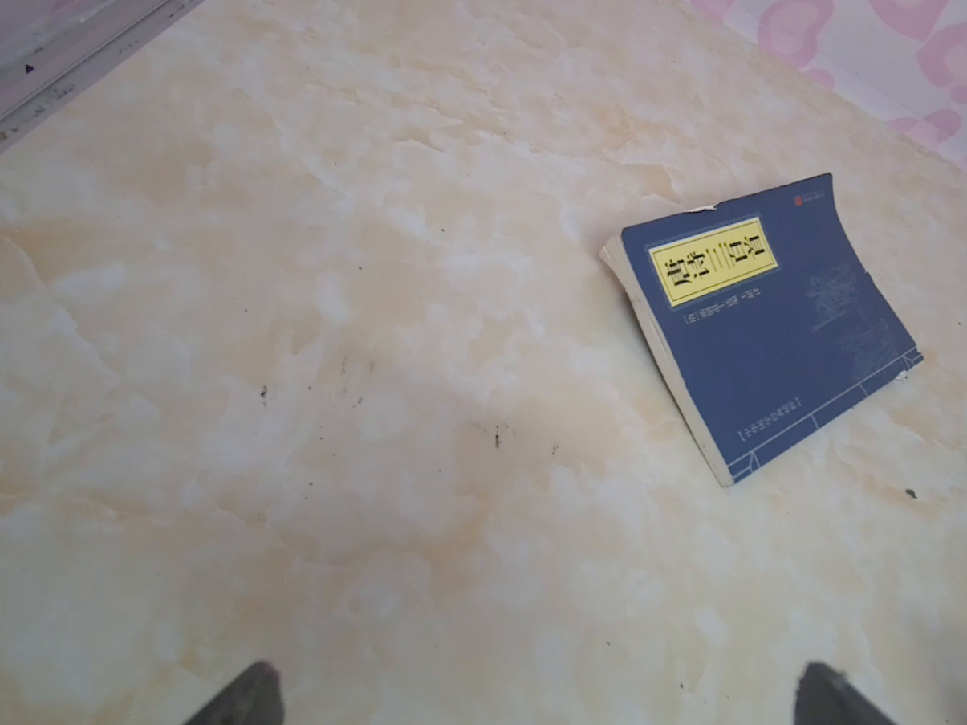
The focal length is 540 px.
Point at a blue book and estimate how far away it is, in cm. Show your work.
Position in the image: (775, 335)
Endpoints: (711, 207), (823, 425)
Apparent span = √((823 - 711)² + (425 - 207)²) = 245 px
Real span ≈ 12.7 cm
Depth = focal length × real span / apparent span = 540 × 12.7 / 245 = 28.0 cm
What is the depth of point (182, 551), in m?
0.183
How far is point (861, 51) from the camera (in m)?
0.477
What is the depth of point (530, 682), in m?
0.199
